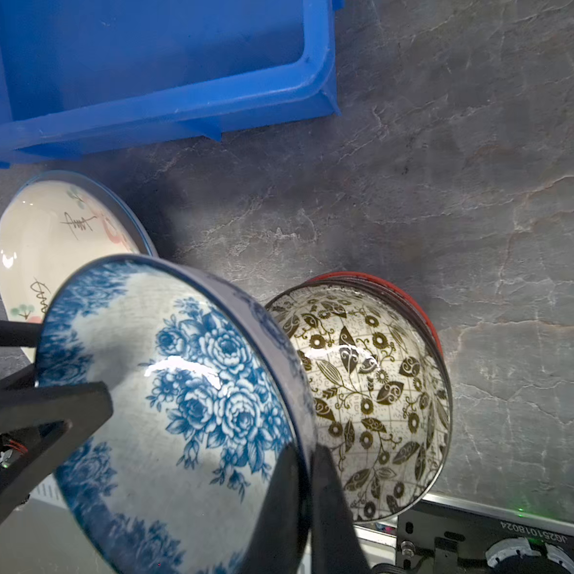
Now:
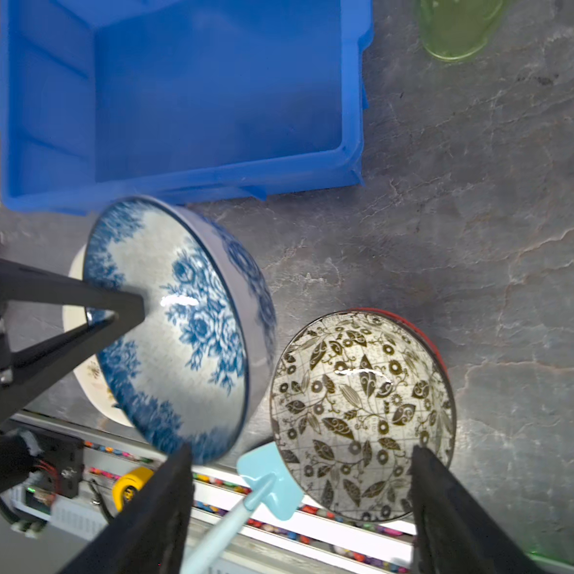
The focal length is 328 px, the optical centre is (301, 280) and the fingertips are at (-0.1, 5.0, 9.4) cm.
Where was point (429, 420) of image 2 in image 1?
[419, 402]
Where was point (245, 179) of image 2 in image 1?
[190, 111]
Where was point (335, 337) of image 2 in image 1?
[308, 310]
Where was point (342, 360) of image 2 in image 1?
[319, 333]
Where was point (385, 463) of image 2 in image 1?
[368, 447]
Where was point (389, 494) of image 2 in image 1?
[373, 487]
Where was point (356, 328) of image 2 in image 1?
[333, 299]
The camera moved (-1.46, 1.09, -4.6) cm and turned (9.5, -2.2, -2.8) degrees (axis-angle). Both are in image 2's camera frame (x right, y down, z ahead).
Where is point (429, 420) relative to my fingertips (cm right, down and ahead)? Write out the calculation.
Match in image 1: (419, 402)
Lens distortion: small
Corrected for the turn = (419, 402) rotated by (-9.5, 2.2, 2.8) degrees = (436, 478)
Disparity in y = 478 − 420 = 58 px
Pixels from centre = 478 − 280 = 198 px
Depth = (focal length × move down − pixels from centre × move ahead) / disparity = (328 × 1.09 − 198 × (-4.6)) / 58 = (357.52 − (-910.8)) / 58 = 1268.32 / 58 = 21.9 cm
Right of the camera ≈ 8.5 cm
Down from the camera ≈ 8.8 cm
From the fingertips = (right, down, depth) − fingertips = (8.5, 8.8, 21.9) − (-0.1, 5.0, 9.4) = (8.6, 3.8, 12.5) cm
Between the fingers? no
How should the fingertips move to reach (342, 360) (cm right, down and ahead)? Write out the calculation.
Match in image 1: (319, 333)
Lens distortion: small, but non-square pixels can throw off triangulation
Depth ≈ 25.2 cm
Right of the camera ≈ 3.2 cm
Down from the camera ≈ 5.7 cm
From the fingertips = (right, down, depth) − fingertips = (3.2, 5.7, 25.2) − (-0.1, 5.0, 9.4) = (3.3, 0.7, 15.8) cm
Between the fingers? no
